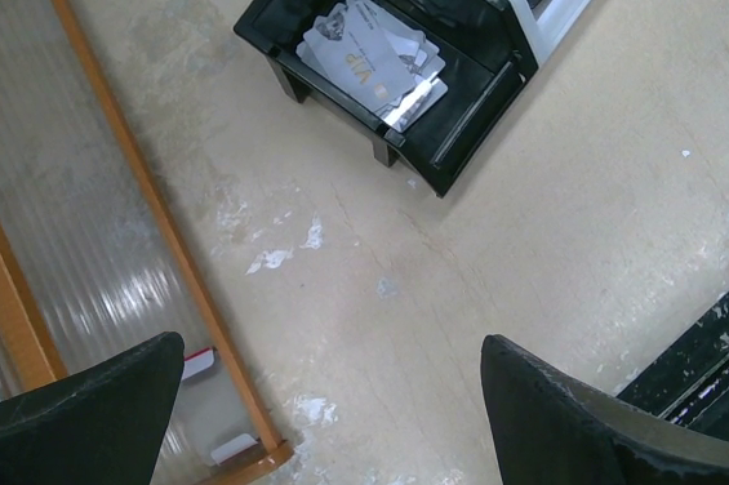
depth from camera for the black bin located at (470, 19)
I need it in centimeters.
Answer: ~35.5cm
Should the hand be moved left or right to match up with the black bin located at (470, 19)?
Answer: right
